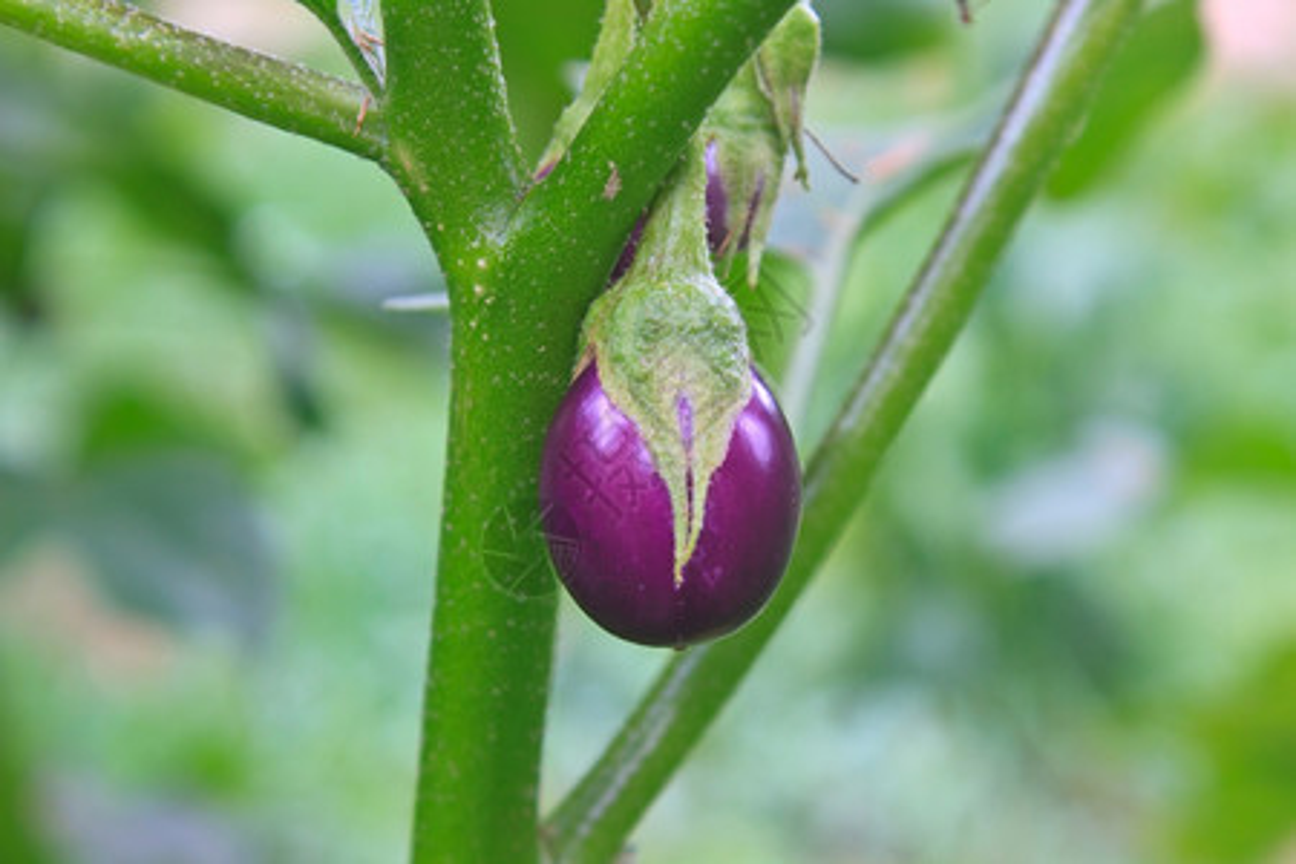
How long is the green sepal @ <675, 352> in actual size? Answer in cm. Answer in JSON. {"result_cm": 7.6}
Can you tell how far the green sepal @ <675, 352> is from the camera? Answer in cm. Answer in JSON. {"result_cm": 50.5}
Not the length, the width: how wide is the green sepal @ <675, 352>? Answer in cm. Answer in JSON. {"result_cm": 2.9}
